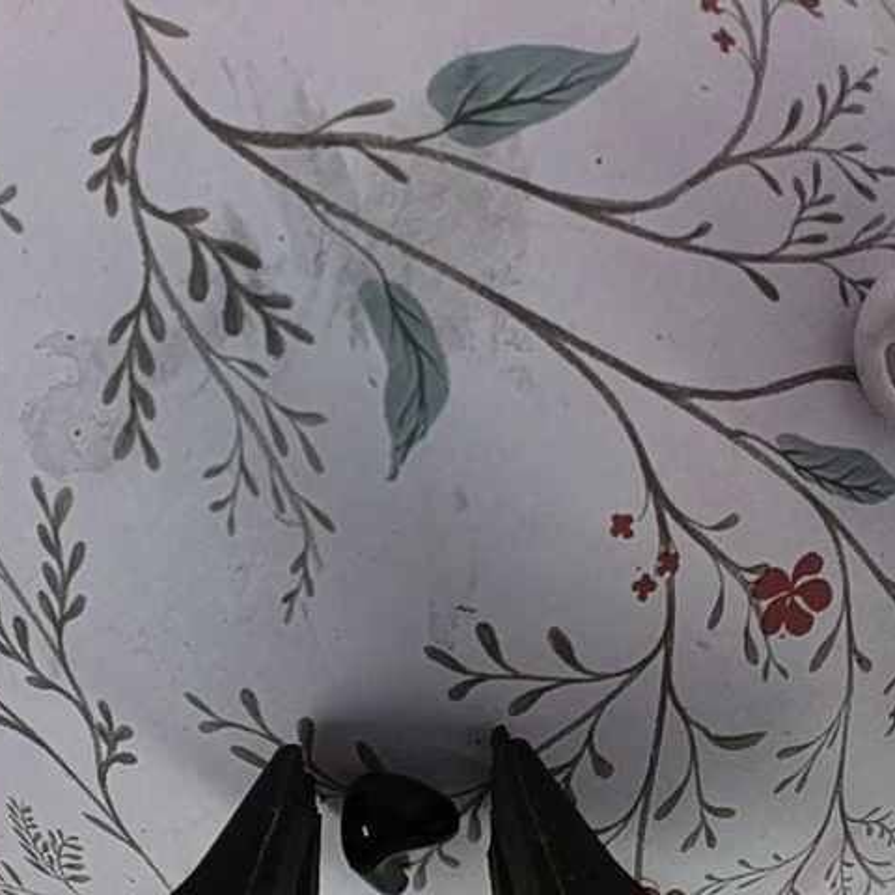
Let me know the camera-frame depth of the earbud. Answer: Approx. 0.090 metres.
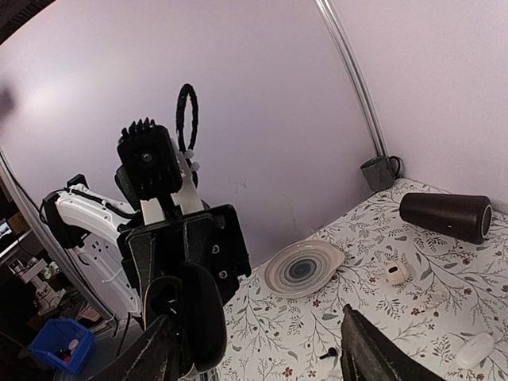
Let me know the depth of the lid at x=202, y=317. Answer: Approx. 0.103 metres.
